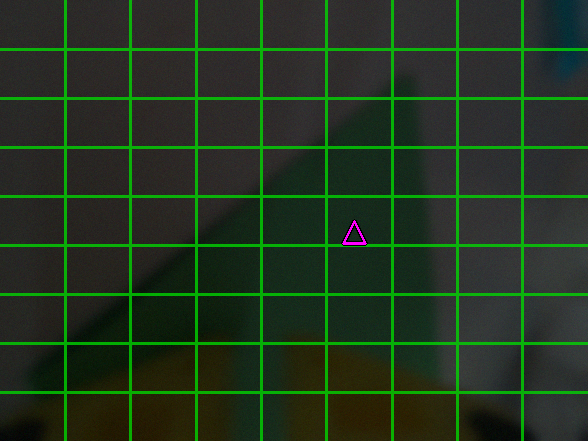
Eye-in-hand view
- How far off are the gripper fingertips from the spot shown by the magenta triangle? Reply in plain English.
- Straight-line range from the fingertips to the spot shown by the magenta triangle: 38mm.
